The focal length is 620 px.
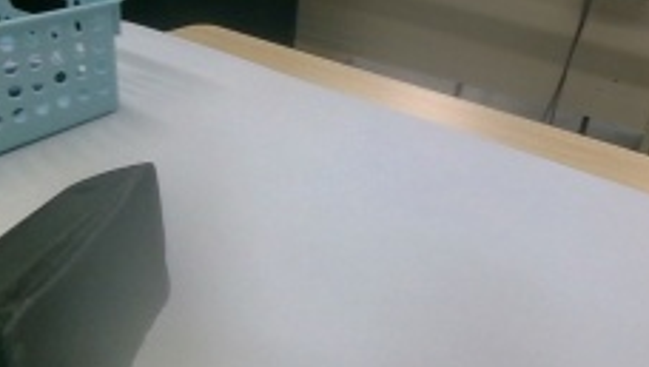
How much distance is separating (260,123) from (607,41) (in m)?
1.17

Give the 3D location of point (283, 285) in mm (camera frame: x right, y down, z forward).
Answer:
(-19, 49, 309)

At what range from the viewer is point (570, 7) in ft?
4.44

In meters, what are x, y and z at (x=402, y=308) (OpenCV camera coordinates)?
(0.038, 0.059, 0.295)

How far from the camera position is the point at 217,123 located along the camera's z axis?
1.496 ft

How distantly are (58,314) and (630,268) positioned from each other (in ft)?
1.05

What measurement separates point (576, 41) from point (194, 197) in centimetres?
116.7

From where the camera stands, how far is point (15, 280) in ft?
0.22

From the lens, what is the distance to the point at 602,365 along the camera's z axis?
0.873 ft

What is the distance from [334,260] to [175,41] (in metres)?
0.35

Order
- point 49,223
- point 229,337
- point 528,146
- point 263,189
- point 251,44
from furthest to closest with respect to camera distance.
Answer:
point 251,44
point 528,146
point 263,189
point 229,337
point 49,223

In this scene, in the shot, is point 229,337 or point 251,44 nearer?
point 229,337

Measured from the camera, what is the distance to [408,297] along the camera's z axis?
302 mm

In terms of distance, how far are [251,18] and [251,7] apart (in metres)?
0.03

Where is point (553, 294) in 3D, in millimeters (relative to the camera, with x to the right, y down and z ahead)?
(116, 56, 305)

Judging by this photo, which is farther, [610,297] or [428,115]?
[428,115]

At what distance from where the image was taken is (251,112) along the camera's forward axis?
1.552 ft

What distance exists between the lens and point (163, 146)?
0.42m

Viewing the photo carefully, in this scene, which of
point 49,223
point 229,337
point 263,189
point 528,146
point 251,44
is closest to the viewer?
point 49,223

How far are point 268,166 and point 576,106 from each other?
1.25 metres

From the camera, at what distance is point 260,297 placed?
303mm

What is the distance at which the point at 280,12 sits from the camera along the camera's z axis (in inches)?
56.33

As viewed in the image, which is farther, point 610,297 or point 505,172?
point 505,172
